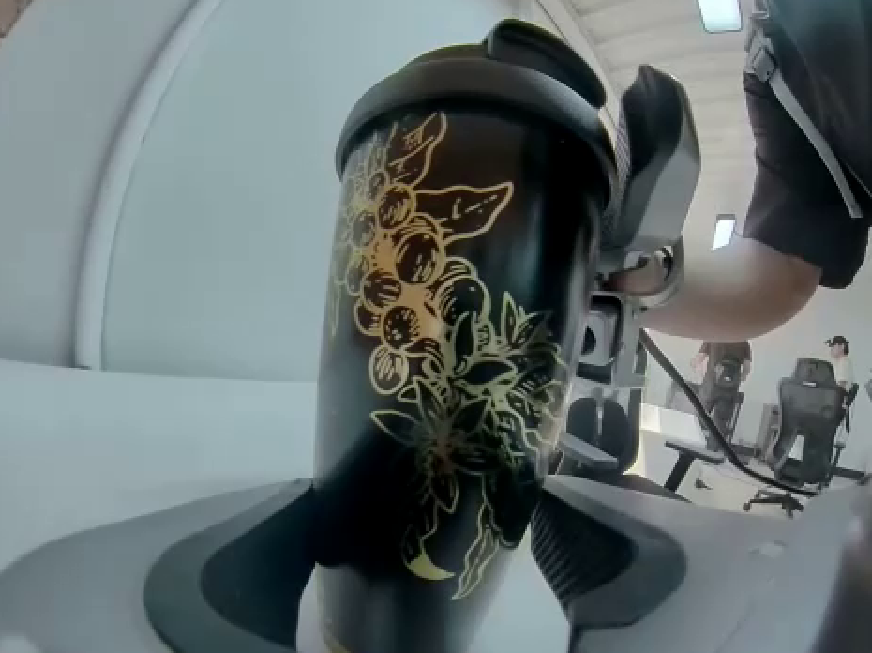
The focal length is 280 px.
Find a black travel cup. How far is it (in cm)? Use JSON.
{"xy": [475, 162], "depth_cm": 6.4}
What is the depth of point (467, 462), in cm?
7.3
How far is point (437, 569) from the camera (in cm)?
7.7
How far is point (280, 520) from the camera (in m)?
0.08
